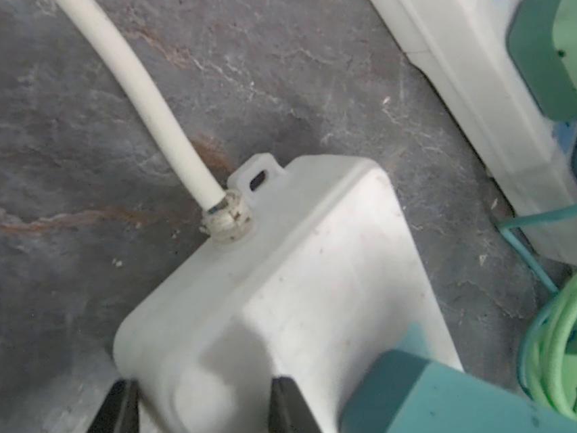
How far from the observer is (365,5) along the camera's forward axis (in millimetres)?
160

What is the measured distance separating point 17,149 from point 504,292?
21.9 cm

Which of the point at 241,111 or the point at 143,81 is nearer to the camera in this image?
the point at 143,81

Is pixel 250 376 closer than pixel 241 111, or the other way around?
pixel 250 376

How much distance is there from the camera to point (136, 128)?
0.11 metres

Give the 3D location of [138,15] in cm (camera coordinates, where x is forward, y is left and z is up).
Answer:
(10.4, 3.7, 4.7)

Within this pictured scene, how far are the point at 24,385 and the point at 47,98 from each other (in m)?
0.06

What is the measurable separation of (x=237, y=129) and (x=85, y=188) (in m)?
0.05

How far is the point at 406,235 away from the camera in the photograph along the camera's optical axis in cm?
13.2

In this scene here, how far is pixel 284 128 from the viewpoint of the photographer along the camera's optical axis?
14.0 centimetres

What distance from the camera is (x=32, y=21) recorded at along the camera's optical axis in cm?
8.7

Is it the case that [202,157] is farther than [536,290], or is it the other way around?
[536,290]

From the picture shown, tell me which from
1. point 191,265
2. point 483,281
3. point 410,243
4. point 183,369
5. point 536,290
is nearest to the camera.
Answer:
point 183,369

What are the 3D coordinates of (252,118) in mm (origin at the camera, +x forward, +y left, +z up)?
(131, 11, 27)

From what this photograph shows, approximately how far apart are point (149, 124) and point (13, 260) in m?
0.04

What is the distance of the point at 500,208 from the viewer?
23.1 centimetres

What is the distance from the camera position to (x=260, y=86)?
5.19 inches

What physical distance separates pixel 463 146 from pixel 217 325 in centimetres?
15.1

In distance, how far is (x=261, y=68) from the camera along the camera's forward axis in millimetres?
132

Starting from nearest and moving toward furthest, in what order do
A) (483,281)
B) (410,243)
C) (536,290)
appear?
1. (410,243)
2. (483,281)
3. (536,290)

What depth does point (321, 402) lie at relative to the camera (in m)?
0.12

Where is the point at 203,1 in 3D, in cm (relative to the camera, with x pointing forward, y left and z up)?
(11.6, 2.3, 5.5)

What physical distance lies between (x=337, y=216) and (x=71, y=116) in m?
0.07
